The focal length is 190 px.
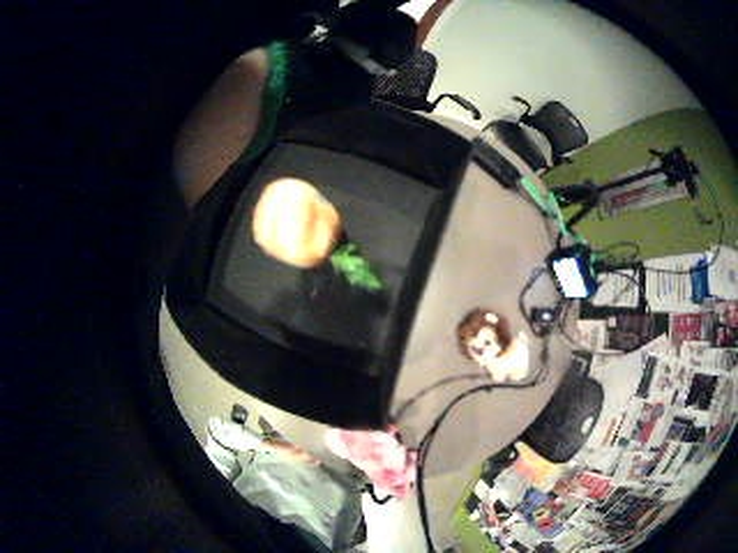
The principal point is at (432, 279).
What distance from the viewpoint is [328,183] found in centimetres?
26.8

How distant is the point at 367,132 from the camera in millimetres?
230

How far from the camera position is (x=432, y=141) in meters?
0.238

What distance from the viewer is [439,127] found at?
0.211 meters

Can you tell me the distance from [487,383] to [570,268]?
0.317 m

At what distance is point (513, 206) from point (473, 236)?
15.5cm

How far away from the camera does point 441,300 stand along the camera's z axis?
1.066 ft

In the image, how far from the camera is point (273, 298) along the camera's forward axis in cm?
22.1

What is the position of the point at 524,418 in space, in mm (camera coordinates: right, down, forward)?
(241, 368, 368)

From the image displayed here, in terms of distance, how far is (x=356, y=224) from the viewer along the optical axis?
280 mm

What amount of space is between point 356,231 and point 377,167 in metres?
0.135

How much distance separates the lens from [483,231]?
37.2cm

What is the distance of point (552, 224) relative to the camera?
45.9cm

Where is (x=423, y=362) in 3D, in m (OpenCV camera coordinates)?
(-0.017, 0.144, 0.301)

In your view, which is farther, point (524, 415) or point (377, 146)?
point (524, 415)

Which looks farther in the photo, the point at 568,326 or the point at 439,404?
the point at 568,326

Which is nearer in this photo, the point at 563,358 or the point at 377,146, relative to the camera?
the point at 377,146

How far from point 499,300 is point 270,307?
411mm

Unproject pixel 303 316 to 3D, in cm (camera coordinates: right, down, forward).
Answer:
(-19.4, 5.7, 23.6)

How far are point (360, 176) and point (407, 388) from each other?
381 millimetres

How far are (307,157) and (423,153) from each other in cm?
22.2
